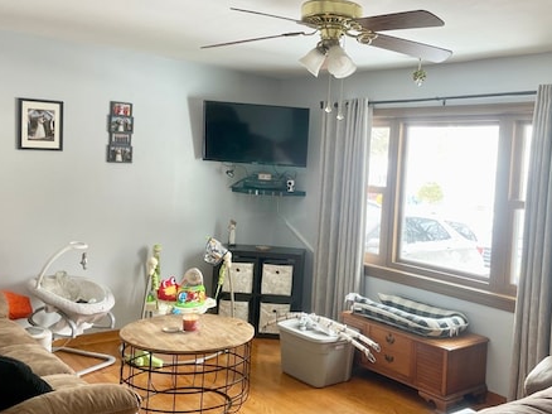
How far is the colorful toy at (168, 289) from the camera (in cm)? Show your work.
Edge pixels: (172, 276), (172, 301)
Real size ≈ 17.8 cm
Size in pixels = 301 - 276 = 25 px
Focal length ≈ 590 px
Distance from the camera = focal length × real size / size in pixels = 590 × 17.8 / 25 = 420.1 cm
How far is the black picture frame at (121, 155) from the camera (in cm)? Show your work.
Edge pixels: (106, 154), (132, 154)
Real size ≈ 21.0 cm
Size in pixels = 132 - 106 = 26 px
Distance from the camera = focal length × real size / size in pixels = 590 × 21.0 / 26 = 476.5 cm
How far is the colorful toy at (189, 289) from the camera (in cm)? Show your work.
Edge pixels: (191, 267), (191, 307)
Real size ≈ 27.5 cm
Size in pixels = 307 - 267 = 40 px
Distance from the camera = focal length × real size / size in pixels = 590 × 27.5 / 40 = 405.6 cm
